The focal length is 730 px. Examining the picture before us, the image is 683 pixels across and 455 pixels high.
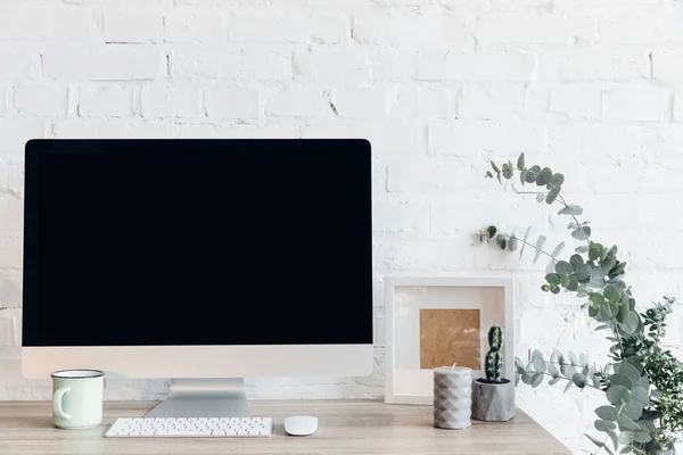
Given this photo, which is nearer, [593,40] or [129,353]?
[129,353]

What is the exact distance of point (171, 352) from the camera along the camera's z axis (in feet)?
4.70

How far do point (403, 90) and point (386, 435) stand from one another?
31.2 inches

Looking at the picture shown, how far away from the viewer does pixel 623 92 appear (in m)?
1.71

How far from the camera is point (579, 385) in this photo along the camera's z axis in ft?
4.70

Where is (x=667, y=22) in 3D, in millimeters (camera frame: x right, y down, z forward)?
(770, -485, 1716)

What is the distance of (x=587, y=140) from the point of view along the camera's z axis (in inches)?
67.3

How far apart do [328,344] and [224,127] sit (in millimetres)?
571

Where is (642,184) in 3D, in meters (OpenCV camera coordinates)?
(0.71, -0.10, 1.71)

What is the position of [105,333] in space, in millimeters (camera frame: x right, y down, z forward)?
(-465, 210, 1432)

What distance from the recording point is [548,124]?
1.71m

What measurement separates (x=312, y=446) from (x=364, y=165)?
22.0 inches

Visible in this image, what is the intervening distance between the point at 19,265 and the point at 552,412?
1272mm

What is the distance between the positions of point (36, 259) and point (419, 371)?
32.3 inches

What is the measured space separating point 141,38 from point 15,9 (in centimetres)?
29

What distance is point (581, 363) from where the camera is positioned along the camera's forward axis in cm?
158

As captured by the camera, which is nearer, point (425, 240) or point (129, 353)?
point (129, 353)

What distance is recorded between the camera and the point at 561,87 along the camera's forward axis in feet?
5.61

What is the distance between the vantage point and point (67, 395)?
1351 millimetres

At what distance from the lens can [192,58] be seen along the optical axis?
1.67m
